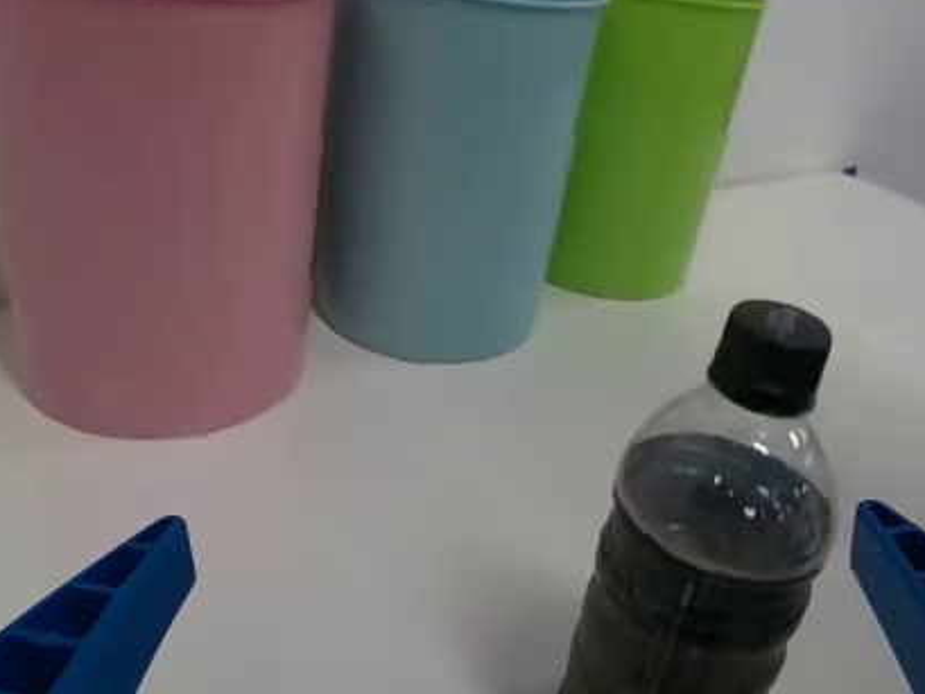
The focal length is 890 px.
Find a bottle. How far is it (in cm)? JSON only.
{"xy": [699, 575], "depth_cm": 25.4}
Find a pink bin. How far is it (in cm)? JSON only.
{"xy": [157, 181], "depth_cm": 38.7}
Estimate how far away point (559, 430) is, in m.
0.510
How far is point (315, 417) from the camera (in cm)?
48.5
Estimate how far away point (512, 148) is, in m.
0.500
